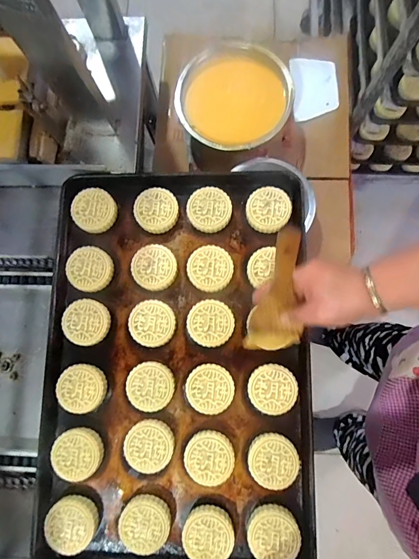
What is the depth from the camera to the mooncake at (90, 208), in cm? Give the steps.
Edge pixels: (70, 210), (117, 210)
Real span across the view ≈ 8.0 cm
Apparent span = 117 − 70 = 47 px
Focal length ≈ 360 px
Distance = focal length × real span ÷ apparent span = 360 × 8.0 ÷ 47 = 61.3 cm
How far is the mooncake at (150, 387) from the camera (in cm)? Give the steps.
Edge pixels: (150, 361), (150, 413)
Real span across the view ≈ 7.9 cm
Apparent span = 413 − 361 = 52 px
Distance = focal length × real span ÷ apparent span = 360 × 7.9 ÷ 52 = 54.7 cm
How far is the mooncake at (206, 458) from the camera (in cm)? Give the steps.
Edge pixels: (209, 429), (209, 487)
Real span across the view ≈ 8.5 cm
Apparent span = 487 − 429 = 58 px
Distance = focal length × real span ÷ apparent span = 360 × 8.5 ÷ 58 = 52.8 cm
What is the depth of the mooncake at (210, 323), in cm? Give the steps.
Edge pixels: (186, 323), (235, 323)
Real span across the view ≈ 7.6 cm
Apparent span = 235 − 186 = 49 px
Distance = focal length × real span ÷ apparent span = 360 × 7.6 ÷ 49 = 55.8 cm
